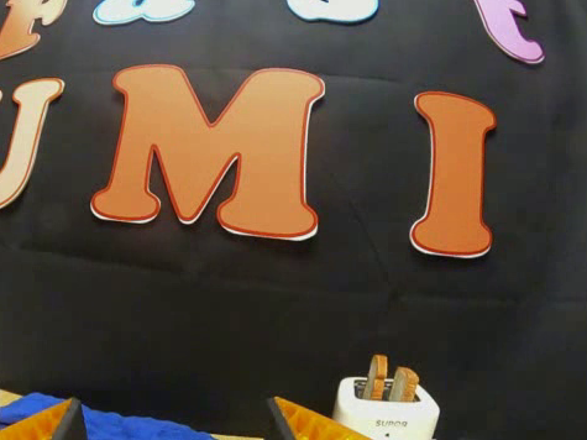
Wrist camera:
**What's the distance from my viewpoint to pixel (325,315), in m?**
0.560 m

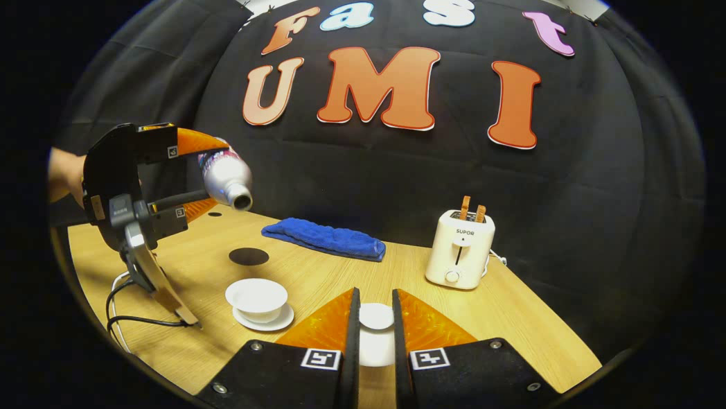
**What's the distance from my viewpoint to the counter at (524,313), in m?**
0.272 m

